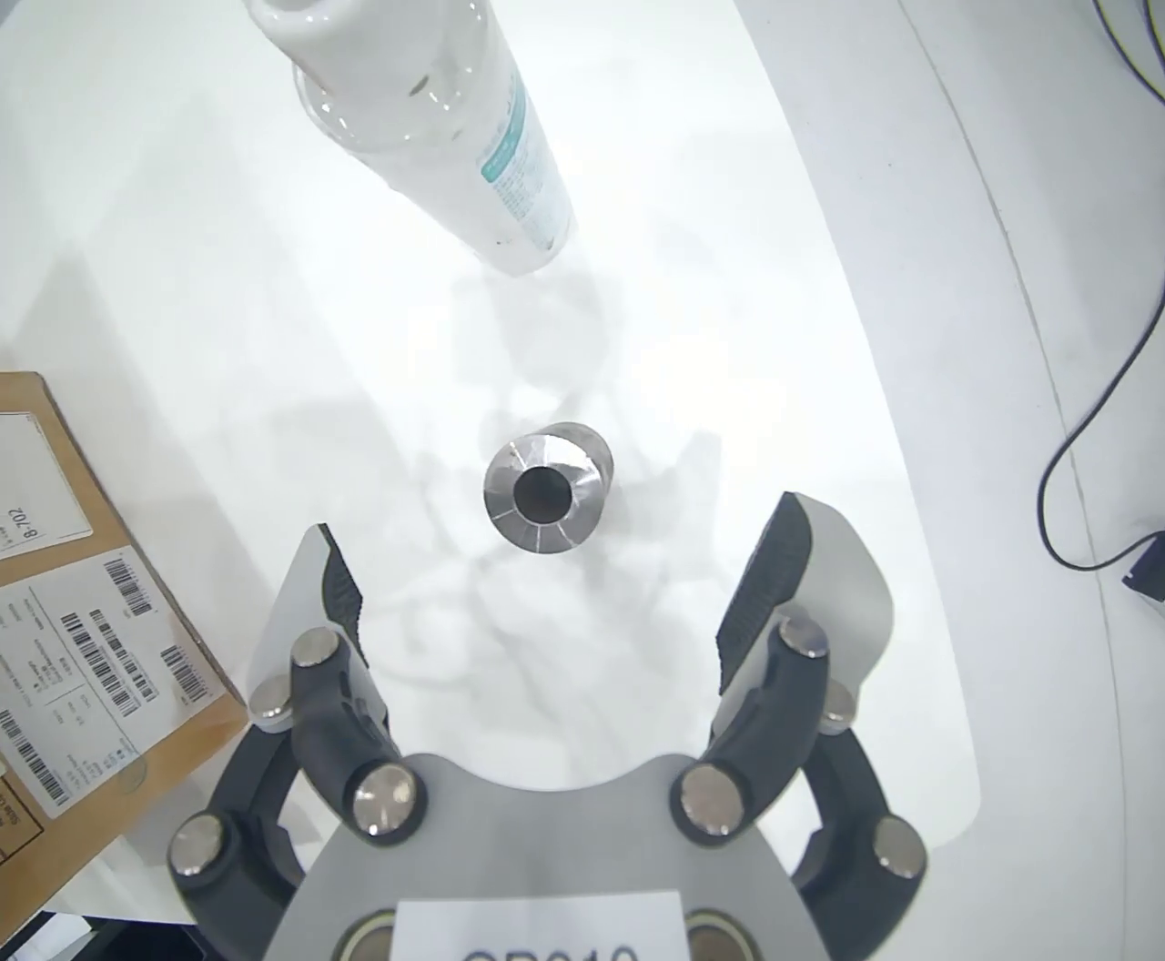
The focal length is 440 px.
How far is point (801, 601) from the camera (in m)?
0.08
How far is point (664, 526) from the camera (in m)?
0.17
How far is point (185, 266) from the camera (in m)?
0.18
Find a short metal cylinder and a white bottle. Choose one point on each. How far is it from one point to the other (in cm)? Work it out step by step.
Short metal cylinder: at (545, 496), depth ≈ 13.1 cm
White bottle: at (435, 118), depth ≈ 7.2 cm
Gap across the image ≈ 7.0 cm
Depth gap = 13.1 - 7.2 = 5.9 cm
Straight-line distance = √(gap across the image² + depth gap²) = √(7.0² + 5.9²) = 9.2 cm
